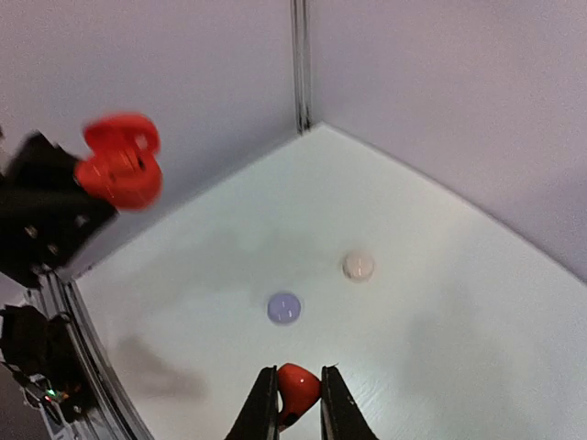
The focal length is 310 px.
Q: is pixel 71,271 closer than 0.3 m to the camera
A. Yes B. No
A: B
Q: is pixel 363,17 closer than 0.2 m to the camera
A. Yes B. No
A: B
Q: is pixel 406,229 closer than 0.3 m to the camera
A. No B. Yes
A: A
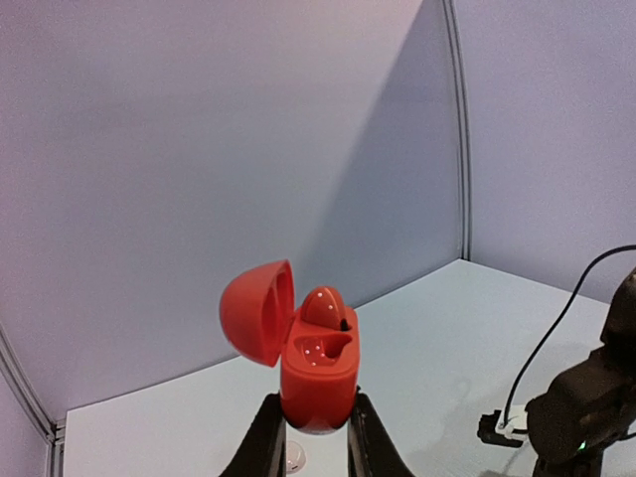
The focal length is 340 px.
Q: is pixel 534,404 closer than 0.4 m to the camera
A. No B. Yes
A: B
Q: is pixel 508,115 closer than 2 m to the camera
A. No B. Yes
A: B
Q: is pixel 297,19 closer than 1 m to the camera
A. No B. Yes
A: B
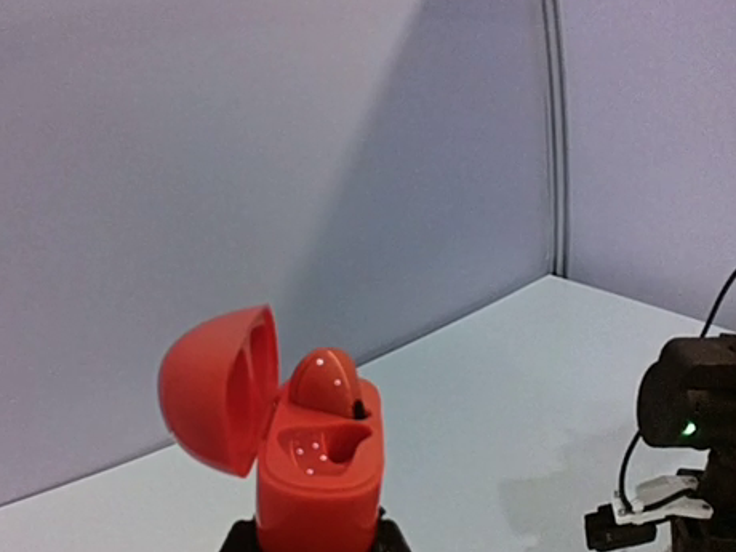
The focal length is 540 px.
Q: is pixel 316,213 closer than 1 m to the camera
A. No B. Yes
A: B
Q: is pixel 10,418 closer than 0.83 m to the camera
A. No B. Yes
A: B
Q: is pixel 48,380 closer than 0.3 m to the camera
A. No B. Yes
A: A
